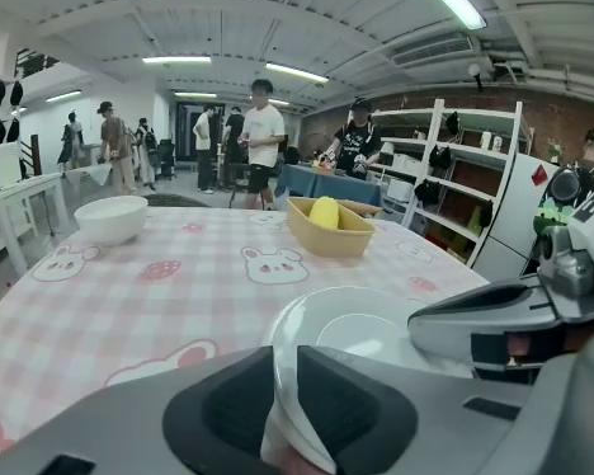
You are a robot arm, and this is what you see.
<question>distance from the surface at x=406, y=200 to the surface at x=395, y=244?
Options: 4.527 m | 2.797 m | 7.328 m</question>
<answer>2.797 m</answer>
<question>distance from the surface at x=415, y=133 to the surface at x=330, y=328?
Options: 3.673 m | 7.194 m</question>
<answer>3.673 m</answer>
<question>distance from the surface at x=363, y=301 to the surface at x=350, y=399?
Options: 0.012 m | 0.025 m | 0.054 m | 0.117 m</question>
<answer>0.117 m</answer>
<question>At what distance from the camera does the surface at x=395, y=244 appear?
Options: 0.687 m | 0.385 m | 1.225 m | 2.185 m</question>
<answer>0.385 m</answer>
<question>How much distance separates the camera from the surface at x=363, y=301?
Options: 0.173 m | 0.290 m | 0.485 m | 0.103 m</question>
<answer>0.173 m</answer>
<question>distance from camera to the surface at x=330, y=328?
Options: 0.249 m | 0.709 m | 0.420 m | 0.148 m</question>
<answer>0.148 m</answer>
<question>Please tell me the depth of the surface at x=406, y=200 as seen from the camera.
Options: 2.710 m | 10.768 m | 5.402 m | 1.360 m</question>
<answer>2.710 m</answer>
